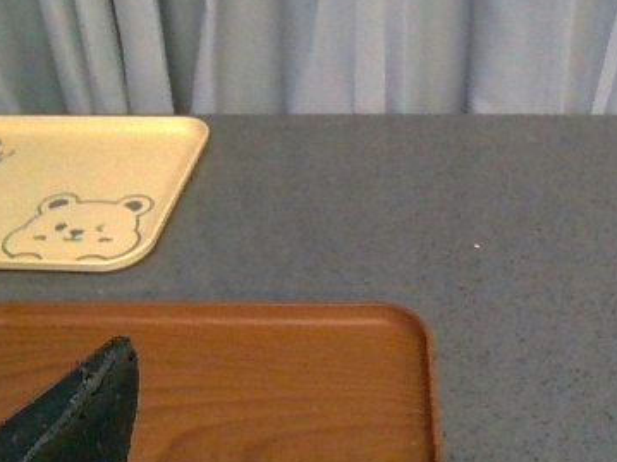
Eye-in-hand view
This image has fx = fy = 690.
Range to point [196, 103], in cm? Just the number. 71.1
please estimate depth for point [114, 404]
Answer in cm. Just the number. 9.3
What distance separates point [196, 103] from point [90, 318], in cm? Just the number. 31.3
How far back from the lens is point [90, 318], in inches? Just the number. 18.2
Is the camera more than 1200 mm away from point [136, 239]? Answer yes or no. No
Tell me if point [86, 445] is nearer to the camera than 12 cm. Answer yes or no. Yes
